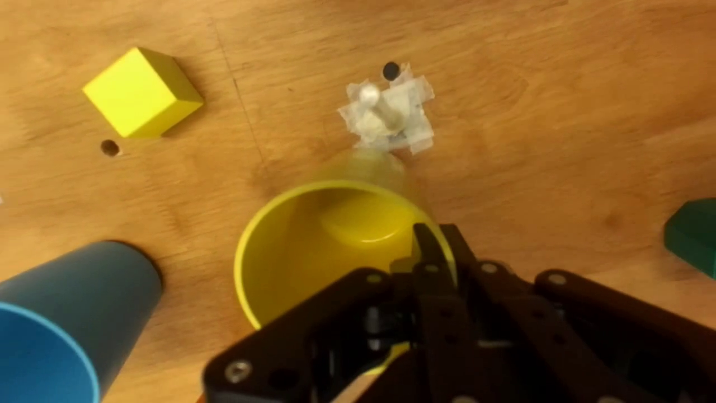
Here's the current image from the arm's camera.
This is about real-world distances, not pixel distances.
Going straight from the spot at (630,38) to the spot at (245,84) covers 0.194 m.
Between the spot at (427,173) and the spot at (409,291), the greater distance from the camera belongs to the spot at (427,173).
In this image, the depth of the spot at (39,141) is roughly 0.228 m.
